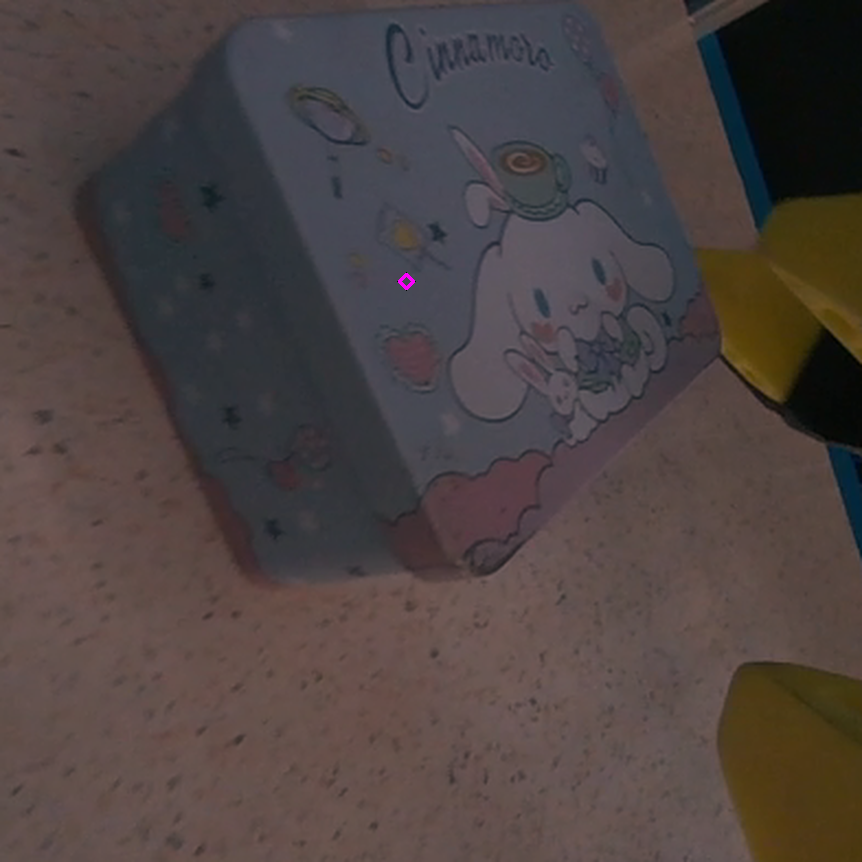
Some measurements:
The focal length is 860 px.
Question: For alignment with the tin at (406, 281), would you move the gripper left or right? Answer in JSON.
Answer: {"answer": "right"}

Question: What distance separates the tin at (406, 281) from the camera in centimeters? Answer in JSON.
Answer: {"answer_cm": 18.8}

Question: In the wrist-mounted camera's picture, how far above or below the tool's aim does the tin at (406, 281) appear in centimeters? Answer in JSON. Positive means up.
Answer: {"up_cm": 0.8}

